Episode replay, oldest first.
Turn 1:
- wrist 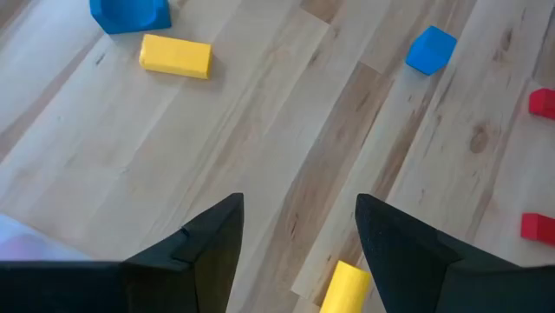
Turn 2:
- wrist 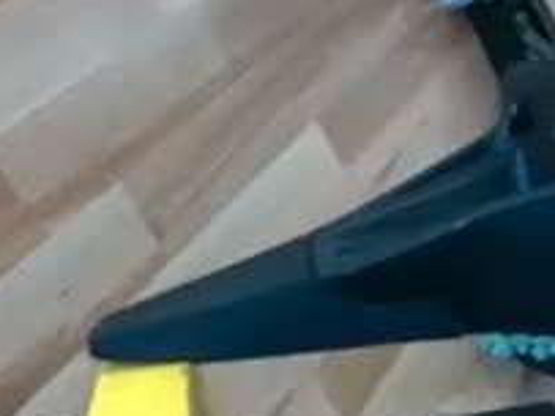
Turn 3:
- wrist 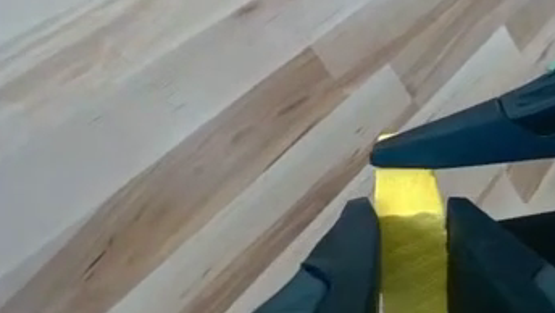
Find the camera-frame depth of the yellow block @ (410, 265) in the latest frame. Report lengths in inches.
The camera is 3.8 inches from the yellow block @ (410, 265) in the latest frame.
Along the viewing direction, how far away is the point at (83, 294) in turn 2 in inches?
Maybe 14.0 inches.
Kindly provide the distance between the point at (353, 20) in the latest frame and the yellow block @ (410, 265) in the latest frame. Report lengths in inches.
I get 11.7 inches.
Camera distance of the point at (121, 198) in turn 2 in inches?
15.1 inches.
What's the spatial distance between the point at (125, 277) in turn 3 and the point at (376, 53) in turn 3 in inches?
Close to 8.7 inches.
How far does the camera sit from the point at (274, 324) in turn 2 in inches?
I'd say 5.0 inches.
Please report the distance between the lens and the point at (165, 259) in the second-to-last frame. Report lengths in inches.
The point at (165, 259) in the second-to-last frame sits about 15.6 inches away.
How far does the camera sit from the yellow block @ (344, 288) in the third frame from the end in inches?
It's about 9.0 inches away.
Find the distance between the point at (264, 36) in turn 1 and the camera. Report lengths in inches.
11.2 inches from the camera.
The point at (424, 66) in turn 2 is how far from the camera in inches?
It's roughly 23.4 inches from the lens.
